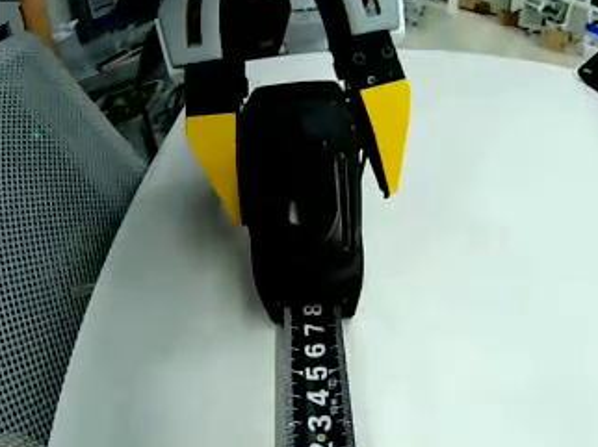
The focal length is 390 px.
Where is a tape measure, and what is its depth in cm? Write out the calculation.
Position in the image: (318, 421)
Edge pixels: (286, 413), (349, 410)
Size in the image = sqrt((349 - 286)^2 + (413 - 410)^2) = 63 px
Real size: about 2.2 cm
Depth = focal length * real size / size in the image = 390 * 2.2 / 63 = 13.6 cm
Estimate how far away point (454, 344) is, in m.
0.16
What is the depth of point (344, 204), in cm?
14.5
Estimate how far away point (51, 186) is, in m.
0.22
